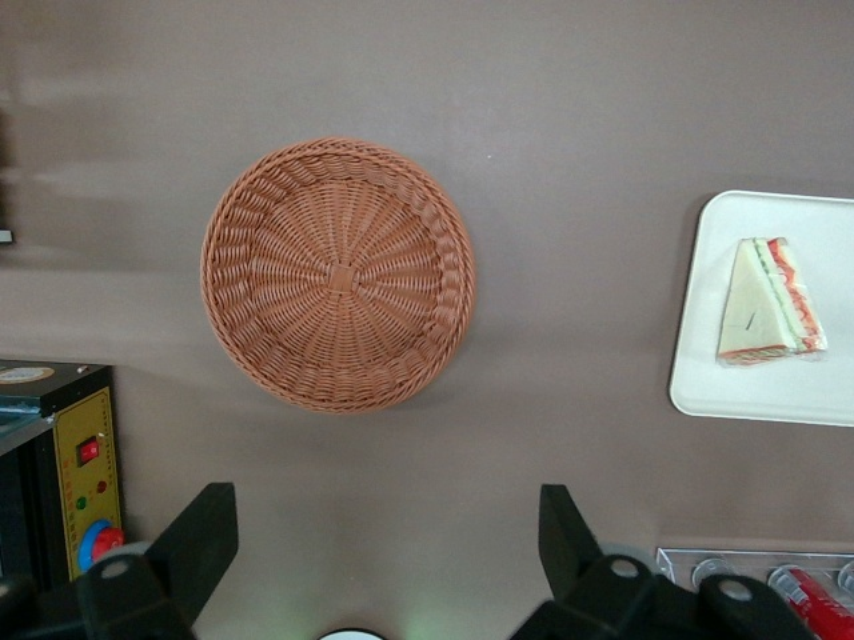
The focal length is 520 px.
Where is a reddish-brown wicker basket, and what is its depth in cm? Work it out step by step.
Location: (339, 263)
Edge pixels: (338, 139), (338, 412)
Size in the image = 412 - 139 = 273 px
Actual size ≈ 29.1 cm
Distance from the camera = focal length * actual size / size in the image = 520 * 29.1 / 273 = 55.4 cm
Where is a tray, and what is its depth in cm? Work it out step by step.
Location: (793, 390)
Edge pixels: (760, 418), (777, 195)
Size in the image = sqrt((777 - 760)^2 + (418 - 195)^2) = 224 px
Actual size ≈ 26.5 cm
Distance from the camera = focal length * actual size / size in the image = 520 * 26.5 / 224 = 61.5 cm
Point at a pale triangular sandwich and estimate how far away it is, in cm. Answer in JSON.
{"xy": [769, 323], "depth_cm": 52.5}
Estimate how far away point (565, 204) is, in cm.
58.1
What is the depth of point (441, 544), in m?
0.67
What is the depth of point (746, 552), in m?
0.67
